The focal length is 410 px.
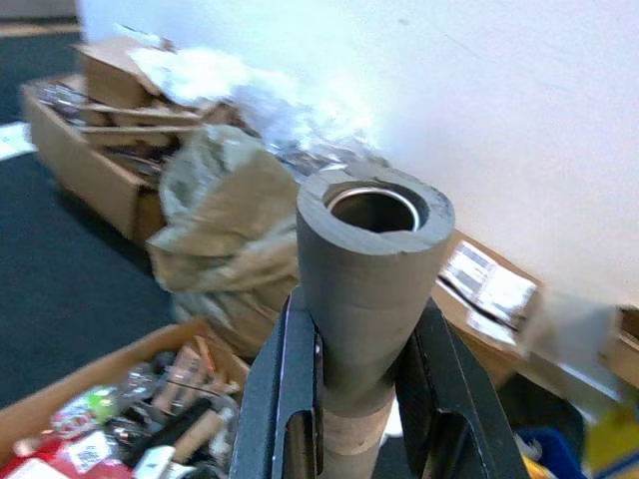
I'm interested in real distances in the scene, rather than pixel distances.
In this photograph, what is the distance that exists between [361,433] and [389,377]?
0.027 metres

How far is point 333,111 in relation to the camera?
1.038 m

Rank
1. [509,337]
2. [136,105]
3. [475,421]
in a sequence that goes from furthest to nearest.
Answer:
[136,105] → [509,337] → [475,421]

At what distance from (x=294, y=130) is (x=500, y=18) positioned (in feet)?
1.727

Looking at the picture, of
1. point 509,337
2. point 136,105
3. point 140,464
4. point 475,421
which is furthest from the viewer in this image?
point 136,105

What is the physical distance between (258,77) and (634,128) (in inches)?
35.50

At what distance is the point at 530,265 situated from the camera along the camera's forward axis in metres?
1.035

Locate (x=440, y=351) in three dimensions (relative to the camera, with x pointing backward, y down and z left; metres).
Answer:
(-0.076, 0.023, -0.023)

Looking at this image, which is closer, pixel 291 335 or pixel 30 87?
pixel 291 335

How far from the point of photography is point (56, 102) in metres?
1.132

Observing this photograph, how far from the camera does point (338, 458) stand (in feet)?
0.366

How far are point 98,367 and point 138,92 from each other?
2.172ft

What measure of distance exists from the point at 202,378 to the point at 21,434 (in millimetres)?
313

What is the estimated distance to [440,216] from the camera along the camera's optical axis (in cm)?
6.9

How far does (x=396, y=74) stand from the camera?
3.281 ft

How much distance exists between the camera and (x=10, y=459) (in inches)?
26.53

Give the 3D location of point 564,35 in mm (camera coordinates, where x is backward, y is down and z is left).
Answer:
(-806, -397, -496)

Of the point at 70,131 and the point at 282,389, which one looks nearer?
the point at 282,389

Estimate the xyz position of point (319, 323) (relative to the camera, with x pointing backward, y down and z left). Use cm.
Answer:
(-7.6, 1.7, 0.0)

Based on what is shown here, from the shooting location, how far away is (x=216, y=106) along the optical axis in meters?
1.038

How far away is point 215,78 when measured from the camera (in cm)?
109.6

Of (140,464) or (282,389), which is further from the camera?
(140,464)

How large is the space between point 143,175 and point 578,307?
3.850 feet
